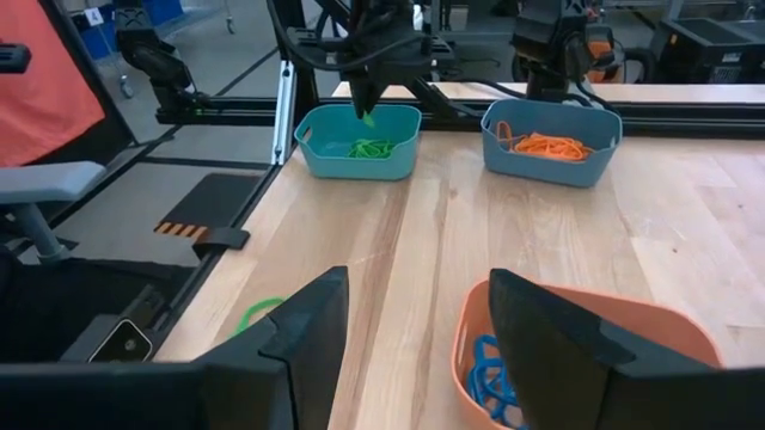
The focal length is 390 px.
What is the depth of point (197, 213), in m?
1.690
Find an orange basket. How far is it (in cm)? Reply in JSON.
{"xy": [649, 320], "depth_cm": 26.6}
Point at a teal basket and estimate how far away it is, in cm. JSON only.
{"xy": [588, 124], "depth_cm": 48.2}
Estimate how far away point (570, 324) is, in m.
0.072
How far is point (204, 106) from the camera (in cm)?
66.8
